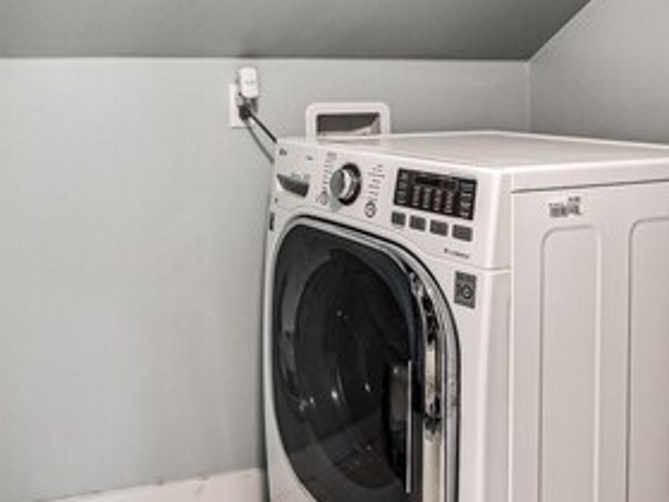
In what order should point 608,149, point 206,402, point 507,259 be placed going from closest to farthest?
point 507,259
point 608,149
point 206,402

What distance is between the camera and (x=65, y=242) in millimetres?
1646

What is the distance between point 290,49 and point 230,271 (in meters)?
0.59

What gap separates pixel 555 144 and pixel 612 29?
509mm

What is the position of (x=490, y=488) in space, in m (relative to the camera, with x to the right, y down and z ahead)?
(0.21, 0.34, 1.20)

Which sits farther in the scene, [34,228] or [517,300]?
[34,228]

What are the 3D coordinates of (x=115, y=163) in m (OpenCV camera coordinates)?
(-0.53, -0.21, 1.66)

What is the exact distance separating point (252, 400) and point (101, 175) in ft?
2.33

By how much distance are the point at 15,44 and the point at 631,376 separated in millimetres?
1342

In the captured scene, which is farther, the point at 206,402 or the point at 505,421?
the point at 206,402

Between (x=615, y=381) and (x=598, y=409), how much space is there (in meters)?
0.05

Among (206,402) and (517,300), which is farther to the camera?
(206,402)

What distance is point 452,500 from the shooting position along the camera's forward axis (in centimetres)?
123

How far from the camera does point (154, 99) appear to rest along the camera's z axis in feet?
5.47

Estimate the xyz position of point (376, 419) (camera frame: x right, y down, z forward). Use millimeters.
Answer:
(59, 289, 1395)

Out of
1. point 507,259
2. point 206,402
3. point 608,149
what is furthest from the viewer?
point 206,402

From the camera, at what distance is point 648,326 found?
132 centimetres

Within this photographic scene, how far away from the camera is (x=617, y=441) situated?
1320 millimetres

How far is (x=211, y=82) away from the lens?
1727mm

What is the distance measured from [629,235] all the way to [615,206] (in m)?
0.06

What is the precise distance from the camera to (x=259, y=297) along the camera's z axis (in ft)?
6.26

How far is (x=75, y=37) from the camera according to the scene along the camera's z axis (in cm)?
148

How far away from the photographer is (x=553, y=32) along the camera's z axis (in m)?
2.08
